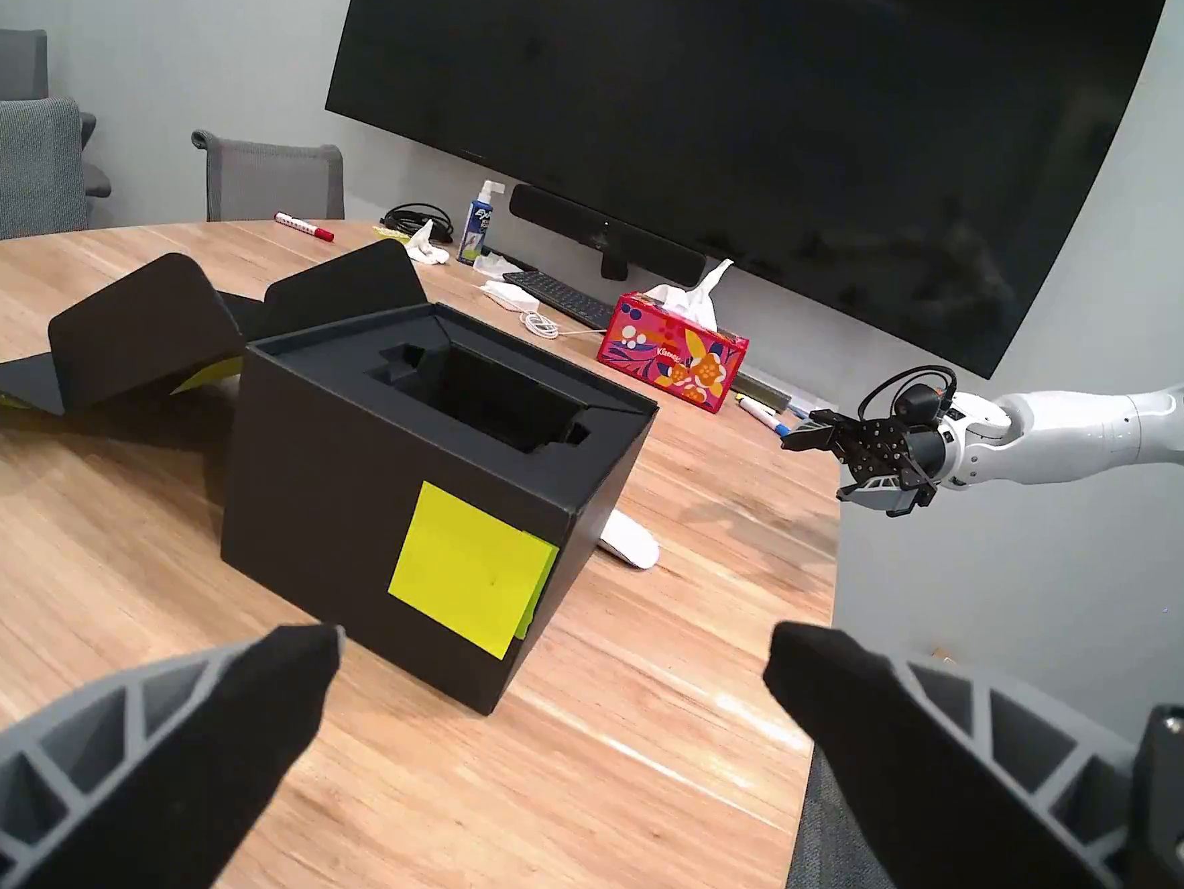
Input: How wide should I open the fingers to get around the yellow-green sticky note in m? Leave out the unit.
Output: 0.081
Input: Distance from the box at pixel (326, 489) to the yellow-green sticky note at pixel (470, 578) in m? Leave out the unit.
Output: 0.098
